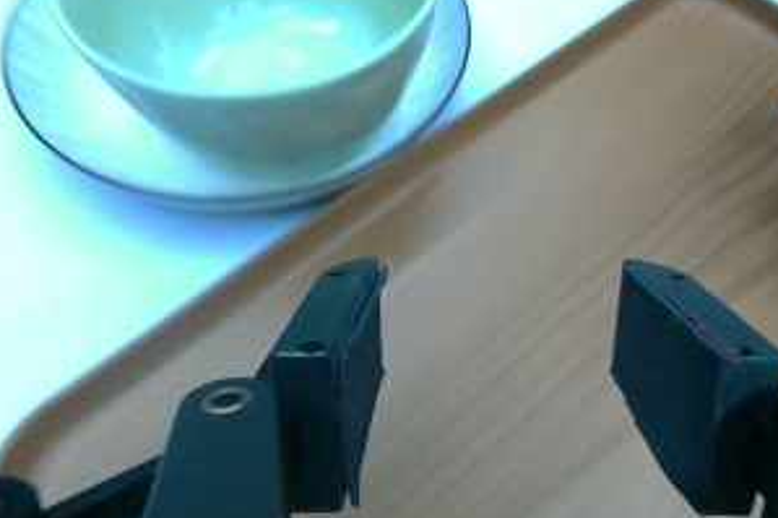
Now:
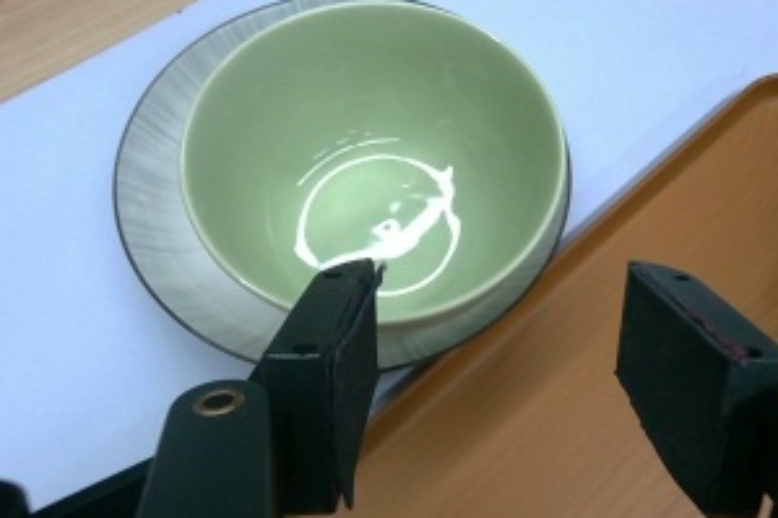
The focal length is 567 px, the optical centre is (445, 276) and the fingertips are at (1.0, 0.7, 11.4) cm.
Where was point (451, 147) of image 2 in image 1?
[348, 10]
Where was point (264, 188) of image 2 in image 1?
[156, 38]
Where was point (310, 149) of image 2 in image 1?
[208, 8]
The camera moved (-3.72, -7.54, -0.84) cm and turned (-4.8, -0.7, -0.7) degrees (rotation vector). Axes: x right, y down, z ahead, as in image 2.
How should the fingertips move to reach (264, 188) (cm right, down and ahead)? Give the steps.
In image 1: (156, 38)
Lens distortion: small
Without the rotation = (156, 38) rotated by (4.8, 0.7, 0.7) degrees = (157, -22)
Shift in y = -22 − 188 = -210 px
Pixels from centre = -22 − 276 = -298 px
Depth = (focal length × move down − pixels from centre × move ahead) ÷ shift = (567 × (-7.54) − (-298) × (-0.84)) ÷ (-210) = (-4275.18 − 250.32) ÷ (-210) = -4525.5 ÷ (-210) = 21.6 cm
Right of the camera = (x − centre x) × depth ÷ focal length = (264 − 445) × 21.6 ÷ 567 = -6.9 cm
Down from the camera = (y − centre y) × depth ÷ focal length = (188 − 276) × 21.6 ÷ 567 = -3.4 cm
From the fingertips = (right, down, depth) − fingertips = (-6.9, -3.4, 21.6) − (1.0, 0.7, 11.4) = (-7.9, -4.1, 10.2) cm
Between the fingers? no
